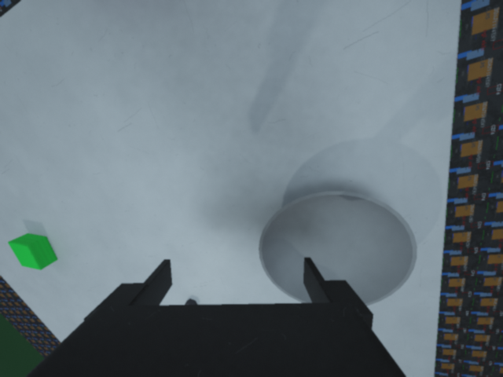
claw alignment to the spot at pixel (193, 111): Left 4 centimetres; up 13 centimetres
nearest to tool tip (the bowl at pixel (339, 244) vs the block): The bowl
distance, fingertips to the spot at pixel (34, 209): 34 centimetres
the spot at pixel (55, 93) depth along approach from fingertips: 8 centimetres
the spot at pixel (55, 93) side relative to gripper (left/right): Left
the spot at pixel (55, 93) up/down from approach axis (gripper frame): Up 15 centimetres
